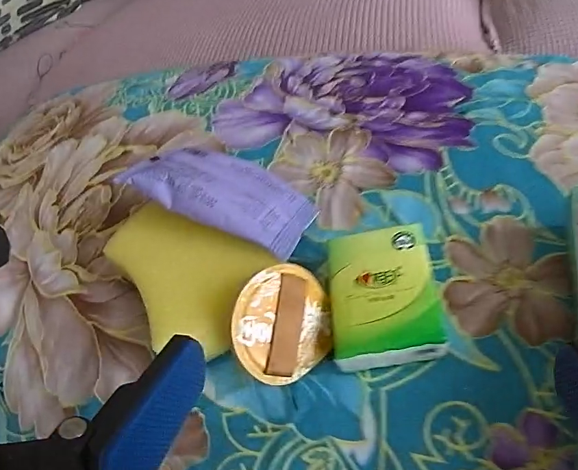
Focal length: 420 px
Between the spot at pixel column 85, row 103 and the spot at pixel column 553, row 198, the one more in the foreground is the spot at pixel column 553, row 198.
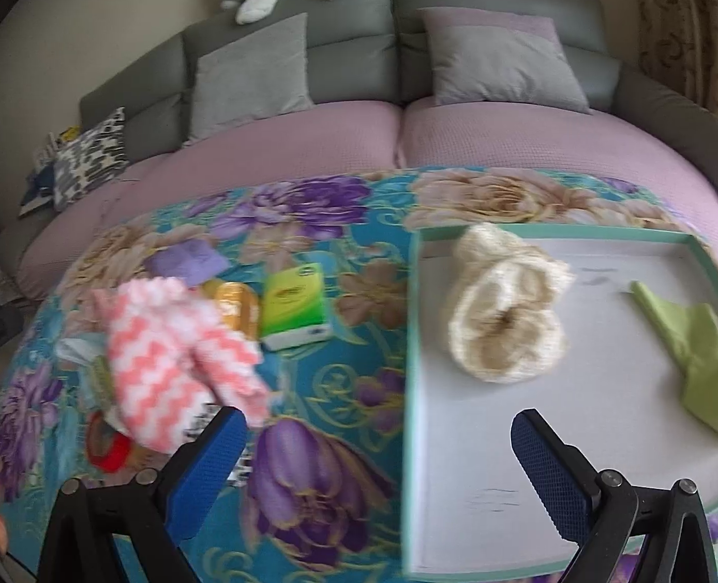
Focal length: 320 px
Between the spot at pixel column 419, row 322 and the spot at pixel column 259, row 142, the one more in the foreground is the spot at pixel column 419, row 322.
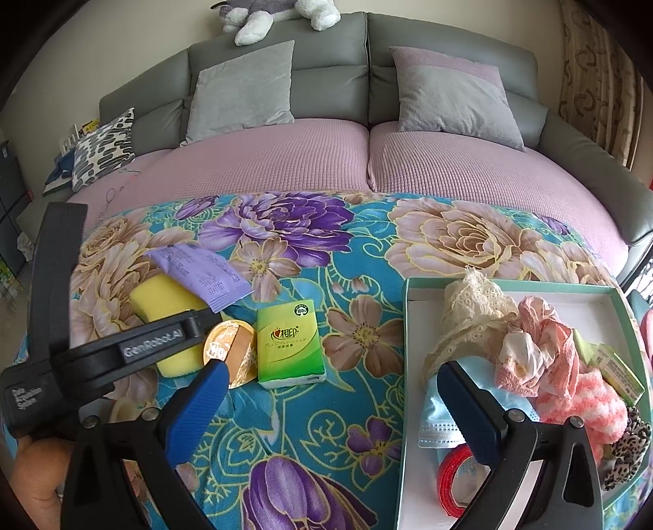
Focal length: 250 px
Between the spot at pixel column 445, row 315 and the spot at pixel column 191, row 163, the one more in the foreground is the spot at pixel column 445, row 315.
